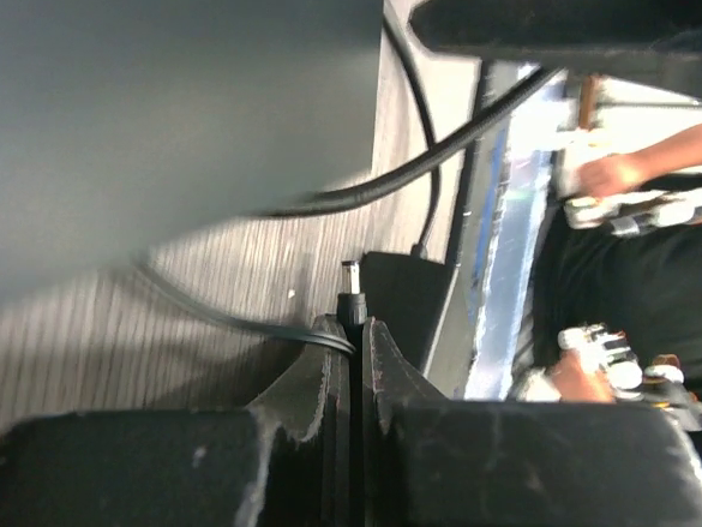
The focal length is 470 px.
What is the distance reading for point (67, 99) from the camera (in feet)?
0.239

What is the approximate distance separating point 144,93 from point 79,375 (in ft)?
0.167

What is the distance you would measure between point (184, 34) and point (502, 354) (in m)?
0.617

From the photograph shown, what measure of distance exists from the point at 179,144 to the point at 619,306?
38.36 inches

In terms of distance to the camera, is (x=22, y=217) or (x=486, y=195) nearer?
(x=22, y=217)

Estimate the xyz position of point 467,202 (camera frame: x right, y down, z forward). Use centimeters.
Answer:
(8.2, -4.3, 33.2)

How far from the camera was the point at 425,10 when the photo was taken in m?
0.123

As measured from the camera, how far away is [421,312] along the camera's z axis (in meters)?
0.161

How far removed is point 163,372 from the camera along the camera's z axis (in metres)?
0.099

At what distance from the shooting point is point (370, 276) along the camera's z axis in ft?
0.568

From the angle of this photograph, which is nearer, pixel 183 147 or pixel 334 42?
pixel 183 147

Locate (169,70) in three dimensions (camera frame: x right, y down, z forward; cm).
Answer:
(-3.4, -3.6, 8.9)

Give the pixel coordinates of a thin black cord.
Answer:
(351, 280)

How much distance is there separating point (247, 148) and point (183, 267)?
0.032m

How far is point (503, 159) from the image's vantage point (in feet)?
1.328

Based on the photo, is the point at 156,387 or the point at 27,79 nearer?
the point at 27,79

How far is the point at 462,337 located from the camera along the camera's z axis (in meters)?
0.201

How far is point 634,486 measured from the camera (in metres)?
0.030
